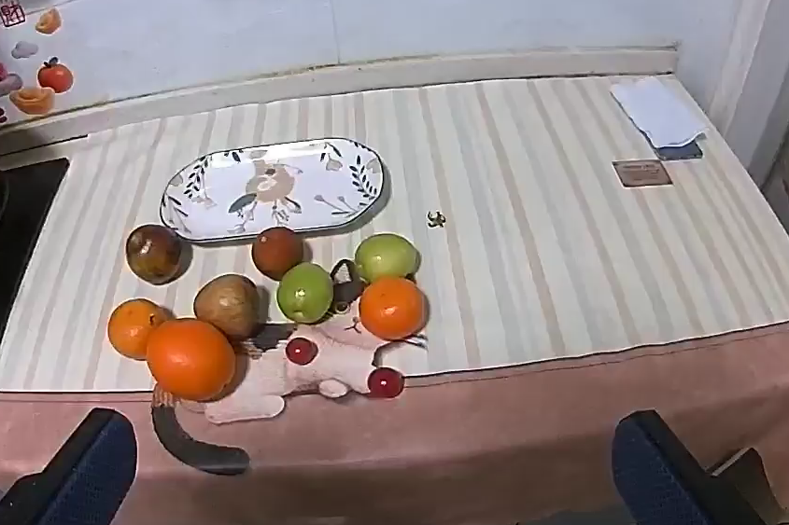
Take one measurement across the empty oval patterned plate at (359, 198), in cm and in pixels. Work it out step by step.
Real size ≈ 29.0 cm
Opposite edges: (160, 205), (388, 179)
Apparent size = √((388 − 160)² + (205 − 179)²) = 229 px
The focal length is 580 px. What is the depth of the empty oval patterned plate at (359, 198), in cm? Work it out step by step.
Depth = focal length × real size / apparent size = 580 × 29.0 / 229 = 73.4 cm
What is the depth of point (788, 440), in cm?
59.4
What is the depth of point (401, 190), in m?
0.710
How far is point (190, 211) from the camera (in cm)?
70.7
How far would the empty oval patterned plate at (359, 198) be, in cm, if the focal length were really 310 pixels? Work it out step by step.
Depth = focal length × real size / apparent size = 310 × 29.0 / 229 = 39.3 cm
